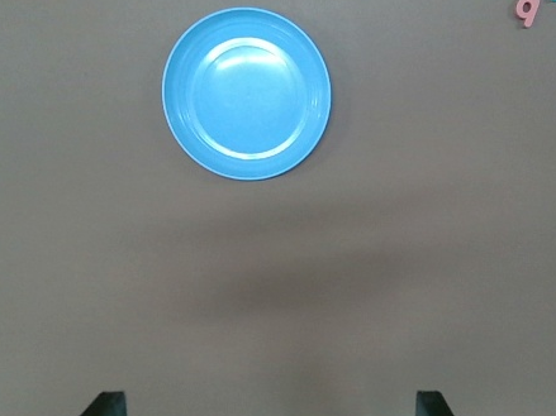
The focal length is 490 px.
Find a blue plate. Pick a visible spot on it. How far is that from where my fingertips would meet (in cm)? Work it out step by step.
Where the fingertips would meet: at (273, 402), depth ≈ 16.4 cm
Blue plate: at (245, 79), depth ≈ 58.6 cm
Ahead = object depth - fingertip depth = 58.6 - 16.4 = 42.2 cm
Right of the fingertips ≈ -6.0 cm
Down from the fingertips ≈ -22.7 cm
Straight-line distance = sqrt(ahead^2 + right^2 + down^2) = sqrt(42.2^2 + (-6.0)^2 + (-22.7)^2) = 48.3 cm
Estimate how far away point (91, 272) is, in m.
0.65
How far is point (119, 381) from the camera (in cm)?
69.3
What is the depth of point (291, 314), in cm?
67.1
